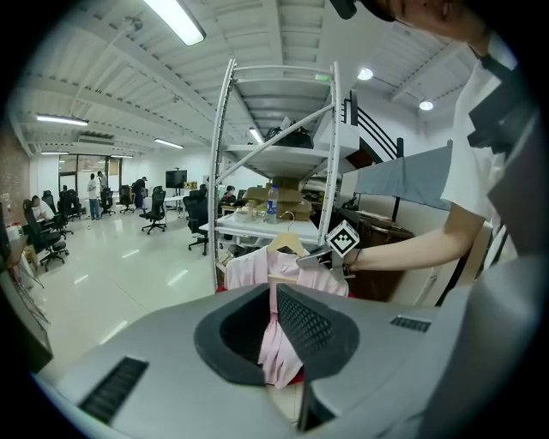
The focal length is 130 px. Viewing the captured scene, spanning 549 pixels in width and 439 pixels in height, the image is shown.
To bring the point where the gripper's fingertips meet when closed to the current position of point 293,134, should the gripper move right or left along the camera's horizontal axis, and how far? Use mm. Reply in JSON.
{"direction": "right", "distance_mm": 92}

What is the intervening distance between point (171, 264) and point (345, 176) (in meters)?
4.42

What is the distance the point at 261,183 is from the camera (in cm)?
468.3

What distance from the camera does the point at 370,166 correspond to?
1929 mm

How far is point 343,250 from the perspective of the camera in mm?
310

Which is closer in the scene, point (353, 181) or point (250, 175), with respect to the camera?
point (353, 181)

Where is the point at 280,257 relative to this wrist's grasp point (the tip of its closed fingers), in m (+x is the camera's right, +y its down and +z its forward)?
(0.006, 0.095, 0.326)

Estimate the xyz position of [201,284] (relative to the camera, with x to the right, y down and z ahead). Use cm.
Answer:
(-111.1, 102.4, 161.6)

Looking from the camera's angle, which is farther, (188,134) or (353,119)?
(188,134)

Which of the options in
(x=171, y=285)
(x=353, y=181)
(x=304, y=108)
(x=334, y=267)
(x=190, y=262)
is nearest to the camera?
(x=334, y=267)

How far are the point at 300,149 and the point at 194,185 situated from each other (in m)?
5.00

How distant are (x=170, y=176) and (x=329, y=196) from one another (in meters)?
6.62

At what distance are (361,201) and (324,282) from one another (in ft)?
8.33

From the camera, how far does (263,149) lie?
619 millimetres

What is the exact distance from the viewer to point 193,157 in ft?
15.04

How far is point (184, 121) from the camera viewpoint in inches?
112.05

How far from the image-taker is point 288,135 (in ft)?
2.13

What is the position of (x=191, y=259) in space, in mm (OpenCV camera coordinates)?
(-1616, 845, 2135)

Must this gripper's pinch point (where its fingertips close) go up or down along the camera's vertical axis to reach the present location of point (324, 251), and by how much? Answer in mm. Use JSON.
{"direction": "down", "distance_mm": 51}

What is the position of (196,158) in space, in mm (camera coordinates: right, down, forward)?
(-3288, -2380, 4588)

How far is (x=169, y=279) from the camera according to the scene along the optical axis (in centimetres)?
150.0

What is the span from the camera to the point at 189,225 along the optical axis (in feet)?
7.44

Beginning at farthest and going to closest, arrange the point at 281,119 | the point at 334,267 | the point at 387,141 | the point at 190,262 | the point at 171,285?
the point at 387,141 → the point at 190,262 → the point at 171,285 → the point at 281,119 → the point at 334,267

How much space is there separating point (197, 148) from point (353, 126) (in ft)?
19.00

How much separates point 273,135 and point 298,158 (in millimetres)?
211

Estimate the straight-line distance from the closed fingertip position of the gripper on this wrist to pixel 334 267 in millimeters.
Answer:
291

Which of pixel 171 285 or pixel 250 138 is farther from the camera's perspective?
pixel 250 138
